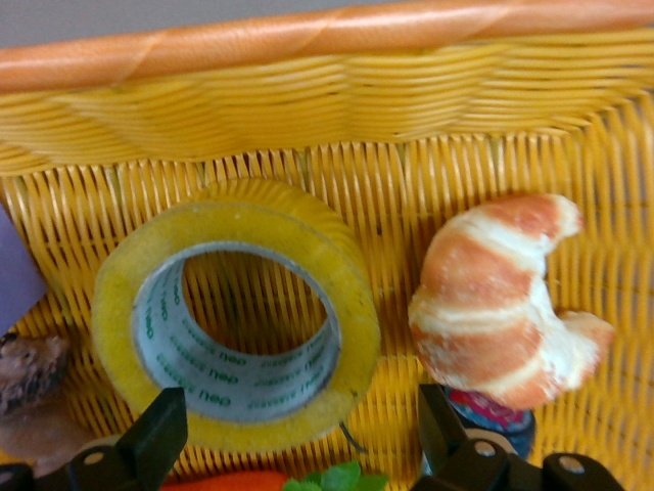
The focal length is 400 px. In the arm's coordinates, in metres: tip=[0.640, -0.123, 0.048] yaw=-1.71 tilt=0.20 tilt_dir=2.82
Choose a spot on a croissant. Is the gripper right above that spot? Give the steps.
Croissant: at (501, 297)
Spot straight below the gripper: (304, 384)
Offset right in the image ≈ 0.077 m
Offset up in the image ≈ 0.041 m
Image right, in the arm's axes = (cos(yaw), sin(yaw)) = (cos(-1.71), sin(-1.71)) = (-0.139, -0.990)
Image up, in the arm's axes = (-sin(yaw), cos(yaw)) = (0.990, -0.139)
Move = offset right × image right + offset up × image up = 0.077 × (-0.139, -0.990) + 0.041 × (0.990, -0.139) = (0.030, -0.082) m
Target = tip + move = (0.640, -0.123) + (0.030, -0.082) = (0.670, -0.205) m
Distance to move = √(0.030² + (-0.082)²) = 0.087 m
Lined up (within 0.02 m)? 0.087 ≥ 0.02, so no
